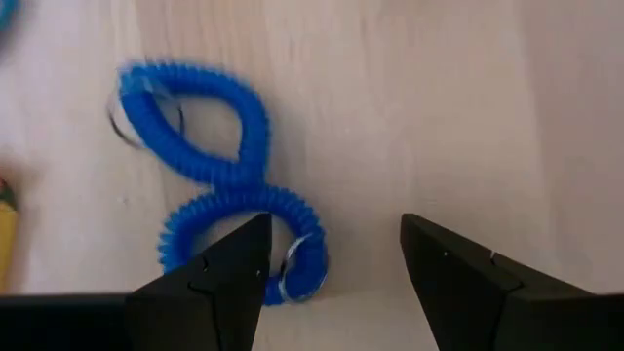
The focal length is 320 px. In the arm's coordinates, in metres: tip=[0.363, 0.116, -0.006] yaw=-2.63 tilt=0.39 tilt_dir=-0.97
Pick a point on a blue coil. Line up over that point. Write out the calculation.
Blue coil: pixel (244, 195)
Where the gripper would land: (340, 224)
Error right in the image ≈ -0.033 m
Error up in the image ≈ 0.011 m
Image right, in the arm's axes = (cos(yaw), sin(yaw)) = (cos(-2.63), sin(-2.63)) = (-0.872, -0.490)
Image up, in the arm's axes = (-sin(yaw), cos(yaw)) = (0.490, -0.872)
Move = error right × image right + error up × image up = -0.033 × (-0.872, -0.490) + 0.011 × (0.490, -0.872) = (0.034, 0.007) m
New position = tip + move = (0.363, 0.116) + (0.034, 0.007) = (0.397, 0.123) m
Distance to move = √(0.034² + 0.007²) = 0.035 m
Lined up before the move (within 0.02 m)? 0.035 ≥ 0.02, so no
